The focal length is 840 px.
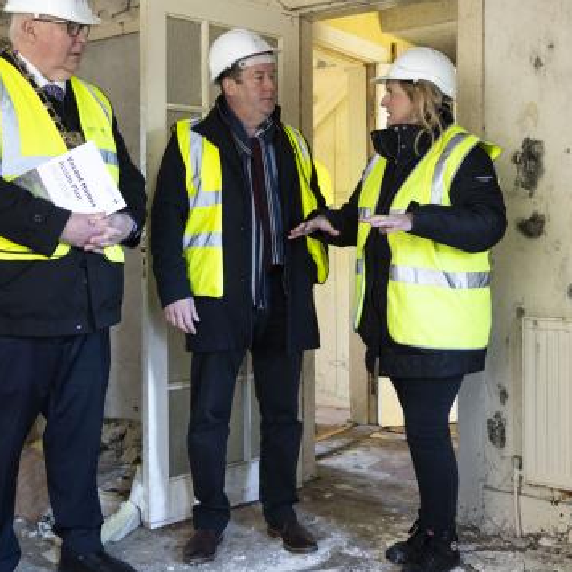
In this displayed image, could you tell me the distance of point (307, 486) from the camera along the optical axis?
3.54 meters

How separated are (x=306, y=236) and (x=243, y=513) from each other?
1.10m

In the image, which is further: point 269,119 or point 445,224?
point 269,119

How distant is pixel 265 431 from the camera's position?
9.46 feet

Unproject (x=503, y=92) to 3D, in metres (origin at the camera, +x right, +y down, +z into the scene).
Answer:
(0.76, -0.68, 2.87)

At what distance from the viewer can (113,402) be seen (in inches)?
169

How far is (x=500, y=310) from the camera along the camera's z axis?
294 centimetres

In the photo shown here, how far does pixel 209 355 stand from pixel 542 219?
121 cm

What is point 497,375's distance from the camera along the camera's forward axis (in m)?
2.97

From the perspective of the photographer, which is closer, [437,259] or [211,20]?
[437,259]

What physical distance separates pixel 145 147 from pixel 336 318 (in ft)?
8.42

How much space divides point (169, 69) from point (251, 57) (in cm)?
39

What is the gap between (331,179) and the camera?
5.05 meters

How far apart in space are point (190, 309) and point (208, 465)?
0.52 m

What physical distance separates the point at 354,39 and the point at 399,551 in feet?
8.97

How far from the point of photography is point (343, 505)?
3.28 metres

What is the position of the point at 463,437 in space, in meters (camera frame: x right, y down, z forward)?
(0.64, 0.55, 3.07)

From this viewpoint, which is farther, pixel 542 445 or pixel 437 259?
pixel 542 445

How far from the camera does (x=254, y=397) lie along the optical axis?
11.0 ft

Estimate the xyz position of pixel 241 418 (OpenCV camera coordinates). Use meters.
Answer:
(-0.17, 0.51, 3.31)

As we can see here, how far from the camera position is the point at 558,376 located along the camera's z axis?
2810 mm
